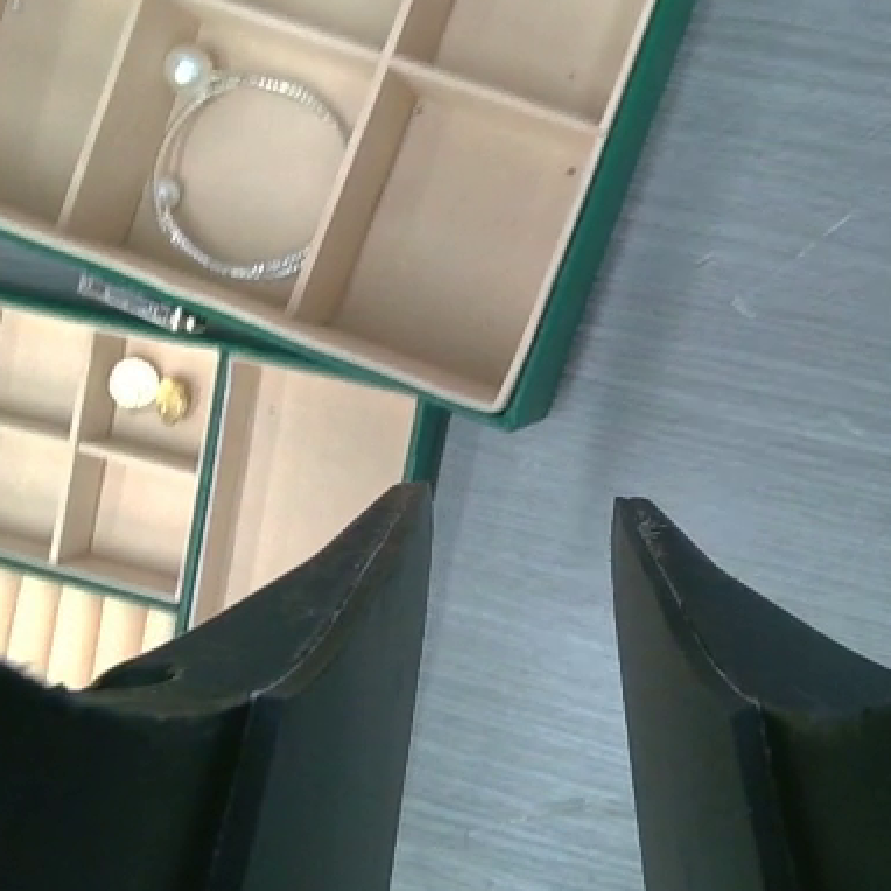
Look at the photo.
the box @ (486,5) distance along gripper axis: 19.9 cm
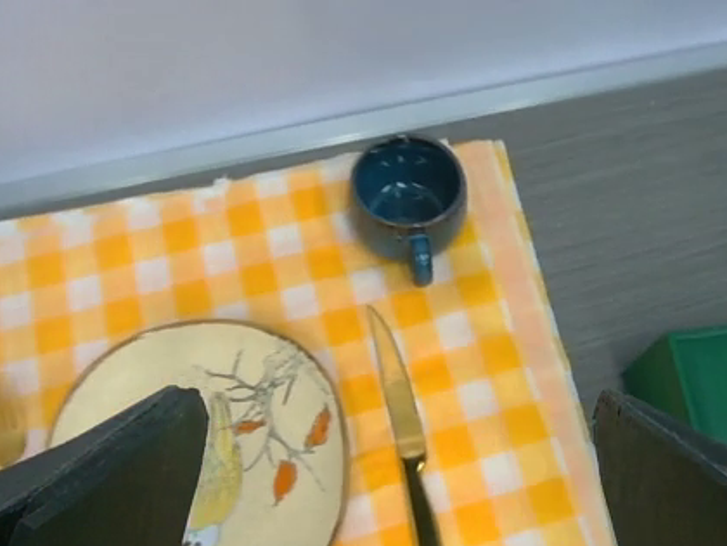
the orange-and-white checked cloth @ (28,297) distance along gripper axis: 24.9 cm
